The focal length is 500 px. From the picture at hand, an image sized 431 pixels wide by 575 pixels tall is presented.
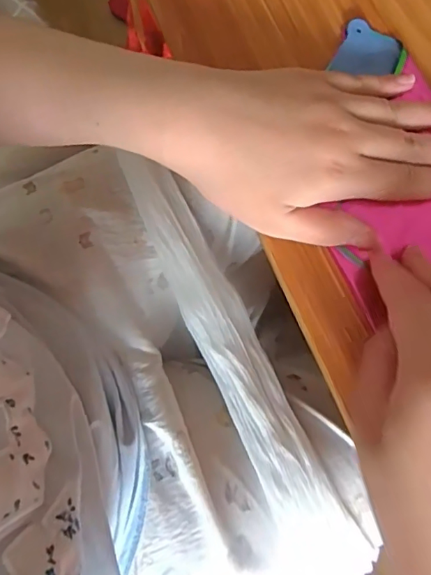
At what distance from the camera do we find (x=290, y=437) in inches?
18.76

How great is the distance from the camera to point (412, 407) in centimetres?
20.8

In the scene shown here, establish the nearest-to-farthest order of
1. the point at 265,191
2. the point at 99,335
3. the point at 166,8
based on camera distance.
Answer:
the point at 265,191 → the point at 166,8 → the point at 99,335

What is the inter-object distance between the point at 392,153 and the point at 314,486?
1.028ft

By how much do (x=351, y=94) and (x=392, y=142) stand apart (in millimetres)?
35

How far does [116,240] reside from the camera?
0.480 m

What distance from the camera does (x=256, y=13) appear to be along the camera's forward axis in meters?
0.285

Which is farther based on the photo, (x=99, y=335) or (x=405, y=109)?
(x=99, y=335)

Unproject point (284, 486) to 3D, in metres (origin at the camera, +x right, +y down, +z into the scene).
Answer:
(0.058, 0.151, 0.468)

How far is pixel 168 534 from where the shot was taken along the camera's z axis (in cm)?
47.0

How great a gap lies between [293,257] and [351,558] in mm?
316

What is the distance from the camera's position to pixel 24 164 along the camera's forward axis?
574 mm

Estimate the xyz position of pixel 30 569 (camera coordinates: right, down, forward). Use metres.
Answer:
(-0.086, 0.124, 0.280)

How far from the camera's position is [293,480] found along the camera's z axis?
18.49 inches

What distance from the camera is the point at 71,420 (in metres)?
0.371

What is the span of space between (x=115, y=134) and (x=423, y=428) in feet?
0.631

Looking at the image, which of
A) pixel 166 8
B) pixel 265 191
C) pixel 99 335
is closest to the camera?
pixel 265 191

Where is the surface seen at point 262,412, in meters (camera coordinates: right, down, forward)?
(0.042, 0.099, 0.482)

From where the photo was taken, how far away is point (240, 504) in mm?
475

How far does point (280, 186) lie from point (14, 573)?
217 mm

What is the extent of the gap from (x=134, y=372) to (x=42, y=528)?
19.3cm
